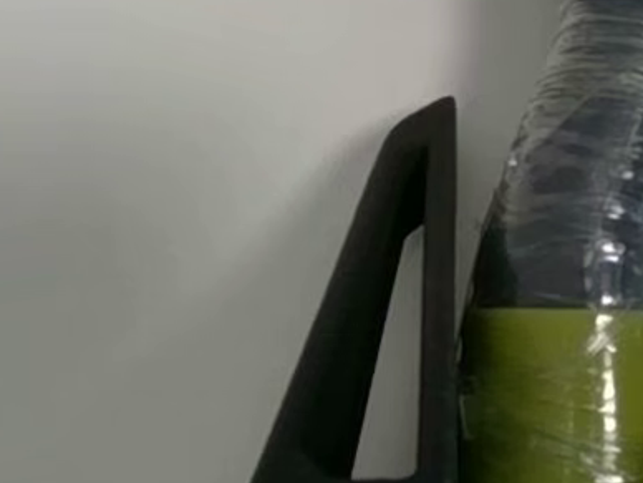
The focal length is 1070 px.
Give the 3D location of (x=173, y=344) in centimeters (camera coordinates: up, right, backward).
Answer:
(-1.2, -1.7, -13.5)

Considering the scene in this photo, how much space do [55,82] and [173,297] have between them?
0.032m

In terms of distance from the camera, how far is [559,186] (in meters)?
0.094

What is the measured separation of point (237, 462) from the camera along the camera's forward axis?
13.1 centimetres

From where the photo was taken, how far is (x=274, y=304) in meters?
0.132

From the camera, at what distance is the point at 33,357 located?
0.457 ft

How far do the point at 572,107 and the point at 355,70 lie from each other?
1.67 inches

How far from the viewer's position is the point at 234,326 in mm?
133

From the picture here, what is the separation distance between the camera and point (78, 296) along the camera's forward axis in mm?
139

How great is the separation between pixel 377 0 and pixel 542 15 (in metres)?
0.021

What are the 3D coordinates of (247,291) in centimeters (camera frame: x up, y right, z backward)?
(-0.6, -0.8, -13.3)

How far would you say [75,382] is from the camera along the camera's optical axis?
13.7cm

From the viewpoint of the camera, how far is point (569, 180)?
0.309 ft

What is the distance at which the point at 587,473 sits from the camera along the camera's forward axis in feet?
0.287

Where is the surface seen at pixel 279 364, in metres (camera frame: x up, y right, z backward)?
(-0.015, -0.004, -0.131)
